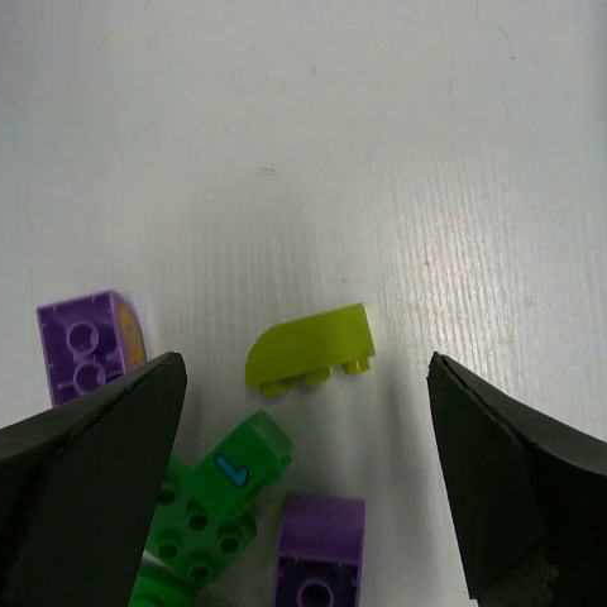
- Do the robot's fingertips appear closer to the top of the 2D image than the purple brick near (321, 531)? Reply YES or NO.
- YES.
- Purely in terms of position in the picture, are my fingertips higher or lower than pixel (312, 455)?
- Higher.
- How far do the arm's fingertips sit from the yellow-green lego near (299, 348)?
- 26 mm.
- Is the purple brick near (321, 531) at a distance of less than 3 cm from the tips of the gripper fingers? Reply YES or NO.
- NO.
